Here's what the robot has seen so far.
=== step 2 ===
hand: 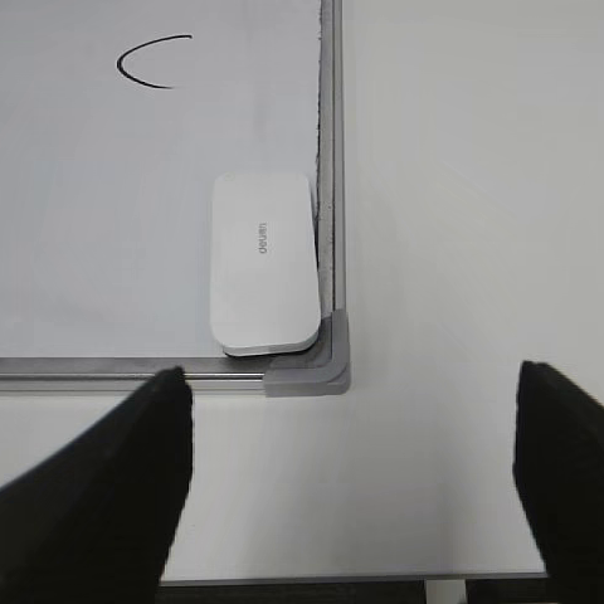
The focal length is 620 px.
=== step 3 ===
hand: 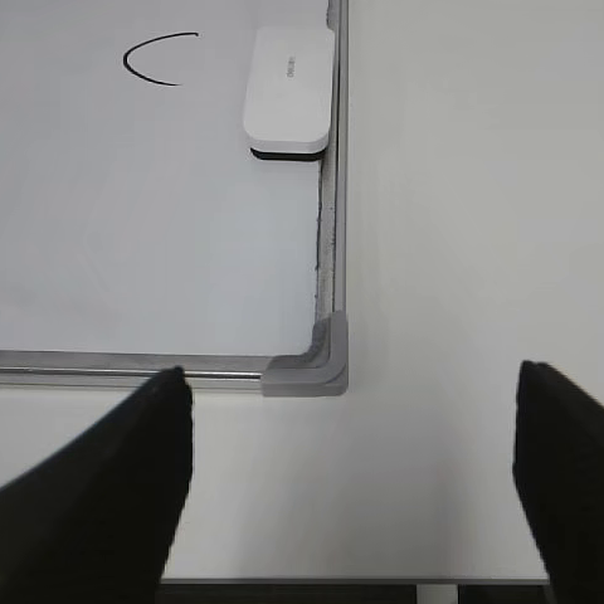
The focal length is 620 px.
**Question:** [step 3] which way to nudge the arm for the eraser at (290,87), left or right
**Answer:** left

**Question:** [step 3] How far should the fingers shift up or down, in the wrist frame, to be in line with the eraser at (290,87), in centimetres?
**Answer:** 1.3 up

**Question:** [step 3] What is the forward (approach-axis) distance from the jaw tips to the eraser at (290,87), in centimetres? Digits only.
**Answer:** 37.3

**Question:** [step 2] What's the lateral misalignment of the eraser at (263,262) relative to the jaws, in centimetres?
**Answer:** 5.0 to the left

